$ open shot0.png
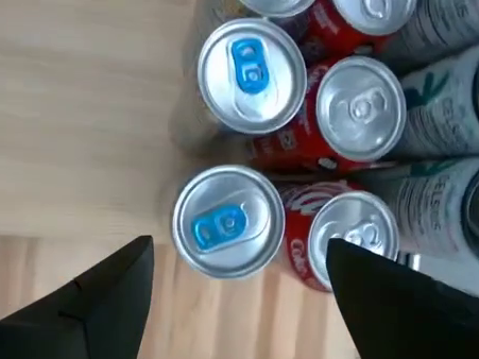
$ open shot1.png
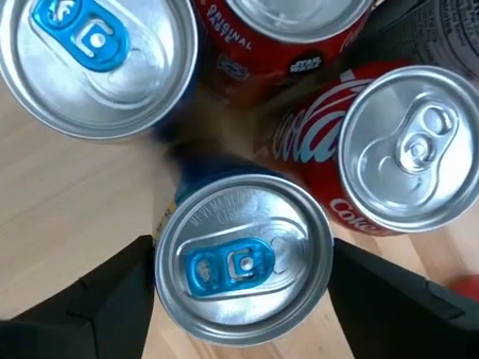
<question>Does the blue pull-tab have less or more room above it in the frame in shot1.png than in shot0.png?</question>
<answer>more</answer>
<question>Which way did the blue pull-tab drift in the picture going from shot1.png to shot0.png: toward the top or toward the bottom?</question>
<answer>toward the top</answer>
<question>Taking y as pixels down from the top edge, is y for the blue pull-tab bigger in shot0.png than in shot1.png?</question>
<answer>no</answer>
